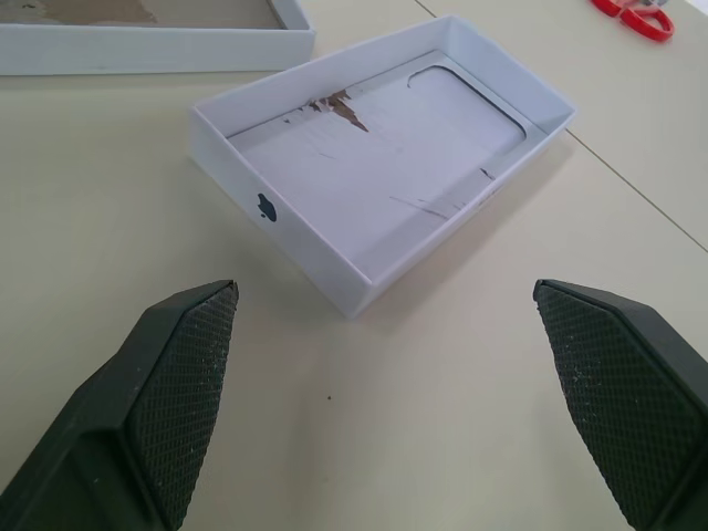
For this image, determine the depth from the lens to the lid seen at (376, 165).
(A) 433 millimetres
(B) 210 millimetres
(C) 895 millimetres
(B) 210 millimetres
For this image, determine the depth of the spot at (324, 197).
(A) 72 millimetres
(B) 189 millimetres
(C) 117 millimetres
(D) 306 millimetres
(B) 189 millimetres
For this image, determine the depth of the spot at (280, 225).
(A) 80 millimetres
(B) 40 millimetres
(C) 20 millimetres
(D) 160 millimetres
(D) 160 millimetres
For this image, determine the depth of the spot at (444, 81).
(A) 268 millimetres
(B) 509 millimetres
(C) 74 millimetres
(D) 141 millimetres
(A) 268 millimetres
